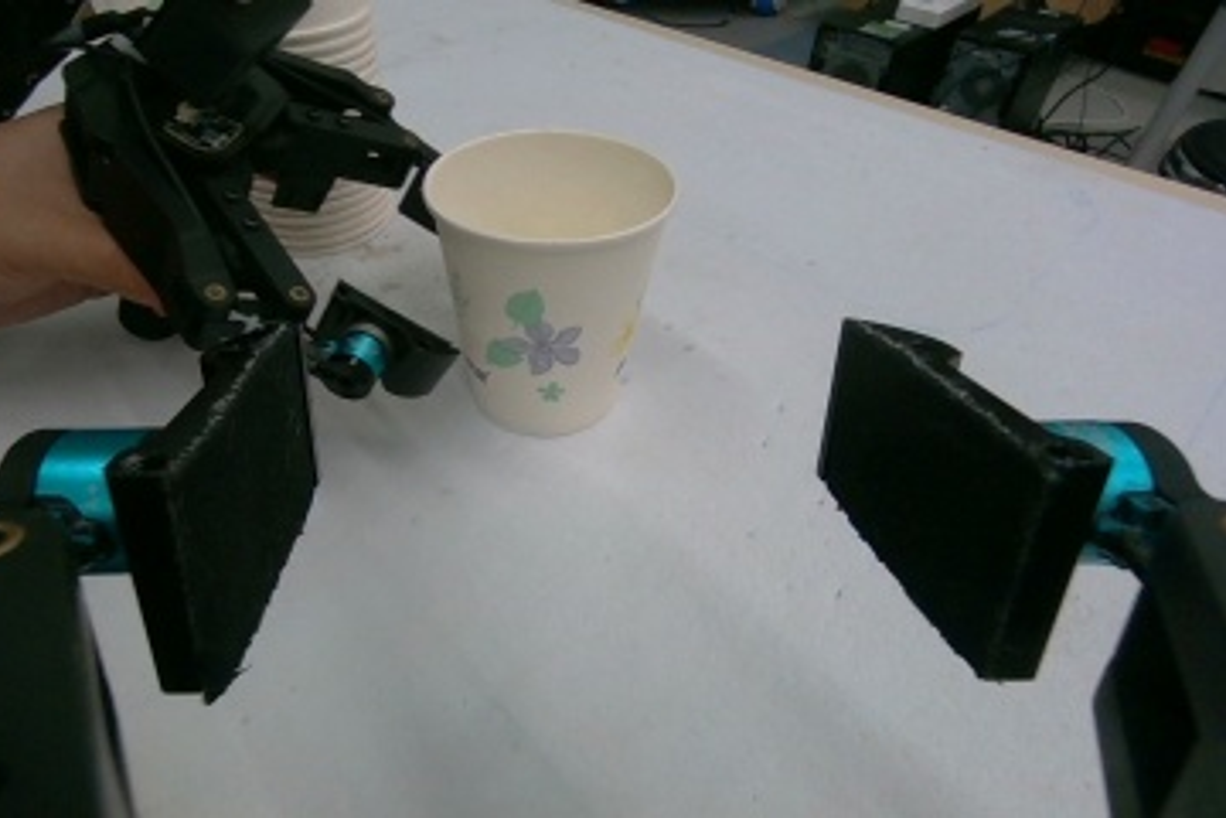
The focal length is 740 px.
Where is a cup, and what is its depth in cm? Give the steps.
Pixel: (549, 199)
Endpoints: (549, 131), (549, 434)
Size in the image = 434 - 131 = 303 px
Actual size ≈ 9.9 cm
Distance from the camera = focal length × actual size / size in the image = 740 × 9.9 / 303 = 24.2 cm
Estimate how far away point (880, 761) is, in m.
0.175
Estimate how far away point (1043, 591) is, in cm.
7.6
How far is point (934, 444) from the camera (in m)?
0.089
